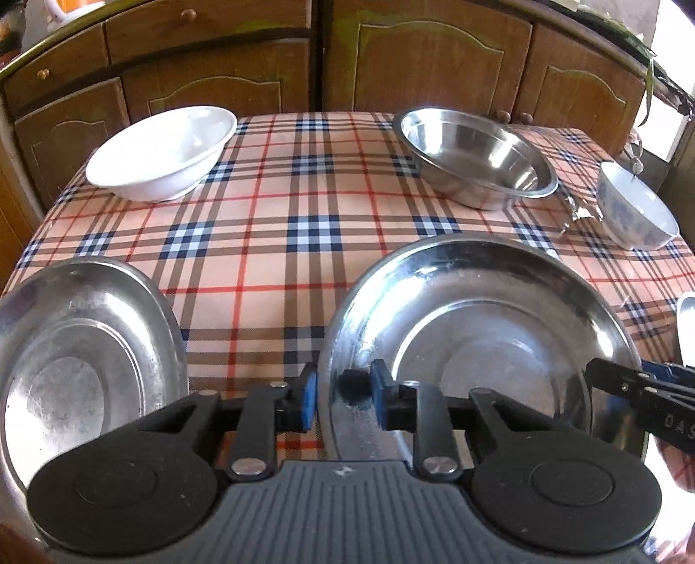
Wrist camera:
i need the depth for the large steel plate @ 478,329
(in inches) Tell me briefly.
Looks like 7.4 inches.
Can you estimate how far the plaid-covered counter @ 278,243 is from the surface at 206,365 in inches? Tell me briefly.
Just about 4.1 inches.
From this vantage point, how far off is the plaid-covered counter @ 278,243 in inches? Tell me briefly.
About 9.1 inches.
